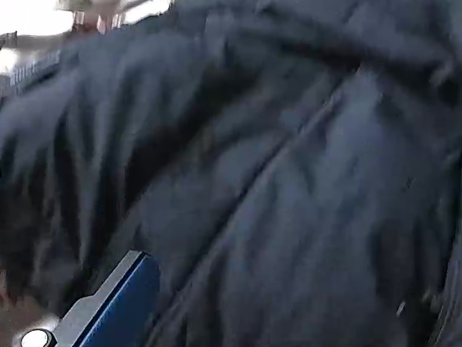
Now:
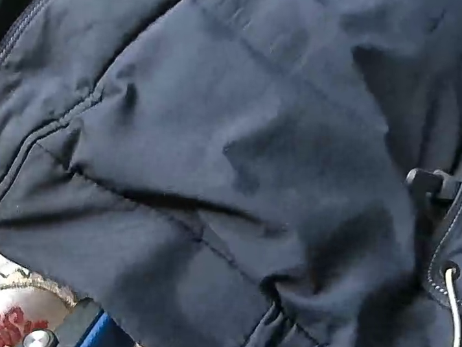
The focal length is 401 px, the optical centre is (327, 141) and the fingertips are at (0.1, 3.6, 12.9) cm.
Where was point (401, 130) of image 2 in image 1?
[389, 278]
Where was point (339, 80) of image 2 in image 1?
[339, 258]
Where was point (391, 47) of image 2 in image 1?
[374, 219]
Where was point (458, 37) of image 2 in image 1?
[428, 189]
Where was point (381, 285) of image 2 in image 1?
out of view
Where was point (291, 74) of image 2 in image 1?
[307, 267]
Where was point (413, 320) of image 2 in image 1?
out of view
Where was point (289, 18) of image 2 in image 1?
[301, 224]
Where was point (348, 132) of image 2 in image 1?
[349, 295]
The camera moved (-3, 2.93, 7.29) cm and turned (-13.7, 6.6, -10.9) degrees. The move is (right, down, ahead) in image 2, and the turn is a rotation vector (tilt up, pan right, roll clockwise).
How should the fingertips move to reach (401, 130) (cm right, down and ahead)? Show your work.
Match in image 1: (389, 278)
Lens distortion: small
Without the rotation = (389, 278) rotated by (13.7, -6.6, 10.9) degrees = (324, 181)
Disparity in x = 324 - 401 = -77 px
Pixels from centre = 324 - 327 = -3 px
Depth = (focal length × move right - pixels from centre × move ahead) / disparity = (401 × (-3) - (-3) × 7.29) / (-77) = (-1203 - (-21.87)) / (-77) = -1181.13 / (-77) = 15.3 cm
Right of the camera = (x - centre x) × depth / focal length = (401 - 327) × 15.3 / 401 = 2.8 cm
Down from the camera = (y - centre y) × depth / focal length = (130 - 141) × 15.3 / 401 = -0.4 cm
From the fingertips = (right, down, depth) - fingertips = (2.8, -0.4, 15.3) - (0.1, 3.6, 12.9) = (2.7, -4.0, 2.4) cm
Between the fingers? no
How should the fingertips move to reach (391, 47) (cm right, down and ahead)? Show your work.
Match in image 1: (374, 219)
Lens distortion: small
Without the rotation = (374, 219) rotated by (13.7, -6.6, 10.9) degrees = (321, 125)
Disparity in y = 125 - 47 = 78 px
Pixels from centre = 125 - 141 = -16 px
Depth = (focal length × move down - pixels from centre × move ahead) / disparity = (401 × 2.93 - (-16) × 7.29) / 78 = (1174.93 - (-116.64)) / 78 = 1291.57 / 78 = 16.6 cm
Right of the camera = (x - centre x) × depth / focal length = (391 - 327) × 16.6 / 401 = 2.6 cm
Down from the camera = (y - centre y) × depth / focal length = (47 - 141) × 16.6 / 401 = -3.9 cm
From the fingertips = (right, down, depth) - fingertips = (2.6, -3.9, 16.6) - (0.1, 3.6, 12.9) = (2.5, -7.5, 3.7) cm
Between the fingers? no
